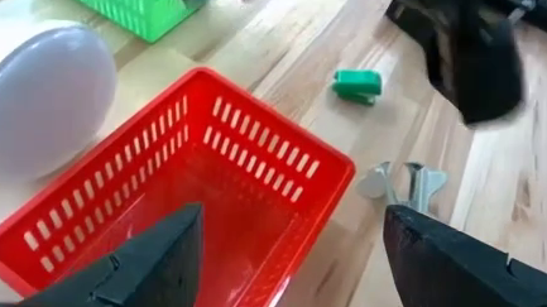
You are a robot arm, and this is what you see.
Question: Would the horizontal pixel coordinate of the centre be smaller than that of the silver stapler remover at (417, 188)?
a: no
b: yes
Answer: b

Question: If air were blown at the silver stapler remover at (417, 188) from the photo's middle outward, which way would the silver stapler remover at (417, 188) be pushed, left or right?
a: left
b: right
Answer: b

